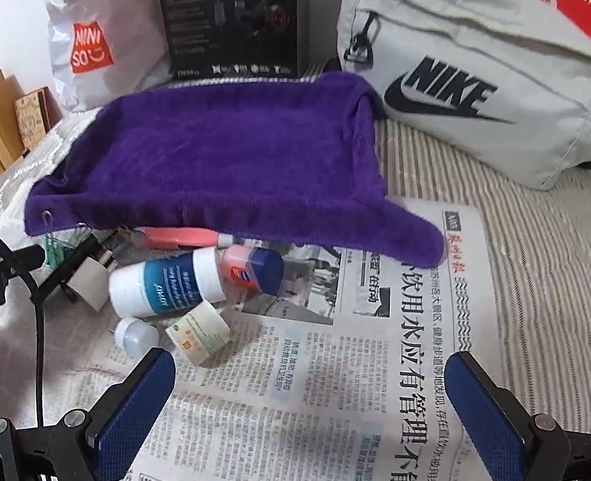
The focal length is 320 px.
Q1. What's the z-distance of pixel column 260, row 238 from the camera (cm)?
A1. 24.0 cm

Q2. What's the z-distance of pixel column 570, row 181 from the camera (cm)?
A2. 30.1 cm

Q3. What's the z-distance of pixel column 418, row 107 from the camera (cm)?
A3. 30.7 cm

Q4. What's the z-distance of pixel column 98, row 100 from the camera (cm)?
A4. 42.7 cm

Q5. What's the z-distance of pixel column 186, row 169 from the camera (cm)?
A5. 29.6 cm

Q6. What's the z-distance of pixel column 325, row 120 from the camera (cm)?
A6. 33.9 cm

